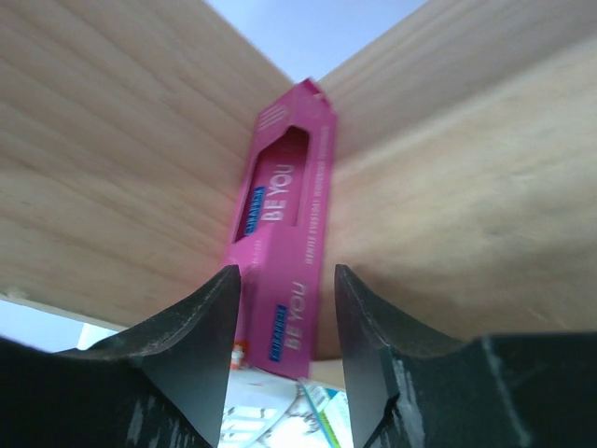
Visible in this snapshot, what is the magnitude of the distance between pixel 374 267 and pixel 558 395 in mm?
123

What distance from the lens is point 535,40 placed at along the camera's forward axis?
145mm

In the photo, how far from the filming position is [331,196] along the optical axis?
19.5 centimetres

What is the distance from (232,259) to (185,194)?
1.56 inches

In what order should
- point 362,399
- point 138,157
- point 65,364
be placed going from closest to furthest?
1. point 65,364
2. point 362,399
3. point 138,157

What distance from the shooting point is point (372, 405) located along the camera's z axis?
71 millimetres

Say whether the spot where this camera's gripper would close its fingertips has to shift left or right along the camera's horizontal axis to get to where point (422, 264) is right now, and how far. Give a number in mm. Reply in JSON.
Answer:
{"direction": "right", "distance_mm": 52}

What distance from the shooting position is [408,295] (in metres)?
0.136

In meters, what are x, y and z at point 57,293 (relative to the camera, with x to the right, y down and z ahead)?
(-0.086, 0.024, 0.128)

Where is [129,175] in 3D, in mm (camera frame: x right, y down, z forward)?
(-75, -22, 160)

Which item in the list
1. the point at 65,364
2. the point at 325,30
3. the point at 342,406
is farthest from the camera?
the point at 325,30

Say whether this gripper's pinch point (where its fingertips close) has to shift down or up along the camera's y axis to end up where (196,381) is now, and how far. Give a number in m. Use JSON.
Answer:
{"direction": "down", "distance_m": 0.018}

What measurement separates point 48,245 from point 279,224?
8.9cm

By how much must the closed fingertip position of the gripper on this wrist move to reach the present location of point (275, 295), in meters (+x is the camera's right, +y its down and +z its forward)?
(-0.004, 0.009, 0.003)

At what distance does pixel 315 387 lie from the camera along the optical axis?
368mm

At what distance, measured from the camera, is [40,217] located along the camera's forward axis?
131 mm

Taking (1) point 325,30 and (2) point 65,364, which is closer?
(2) point 65,364

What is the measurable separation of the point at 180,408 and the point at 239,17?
42.6cm

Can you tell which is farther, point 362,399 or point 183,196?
point 183,196

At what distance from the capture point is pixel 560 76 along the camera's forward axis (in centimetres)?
13.1

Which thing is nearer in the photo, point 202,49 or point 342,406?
point 202,49

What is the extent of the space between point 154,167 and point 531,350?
0.550 feet

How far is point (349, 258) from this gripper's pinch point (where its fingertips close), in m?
0.033

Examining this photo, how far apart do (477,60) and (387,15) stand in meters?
0.254

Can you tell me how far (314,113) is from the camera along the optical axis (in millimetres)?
211

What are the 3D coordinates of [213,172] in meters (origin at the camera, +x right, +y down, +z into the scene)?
(-0.047, -0.029, 0.194)

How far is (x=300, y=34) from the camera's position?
41.0 cm
